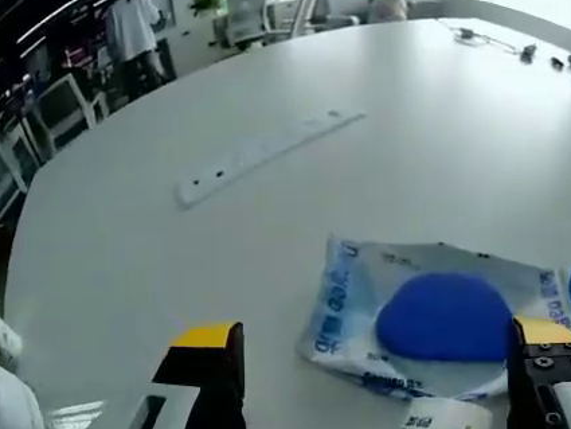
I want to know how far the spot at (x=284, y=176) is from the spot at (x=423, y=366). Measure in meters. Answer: Roughly 0.252 meters.
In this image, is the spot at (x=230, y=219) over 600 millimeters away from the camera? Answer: No.
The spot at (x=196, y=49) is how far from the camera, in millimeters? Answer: Roughly 2507 millimeters.
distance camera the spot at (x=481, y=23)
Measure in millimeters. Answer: Roughly 1056 millimeters.
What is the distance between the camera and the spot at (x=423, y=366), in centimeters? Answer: Roughly 16.1 centimeters.
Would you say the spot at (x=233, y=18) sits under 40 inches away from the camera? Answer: No.
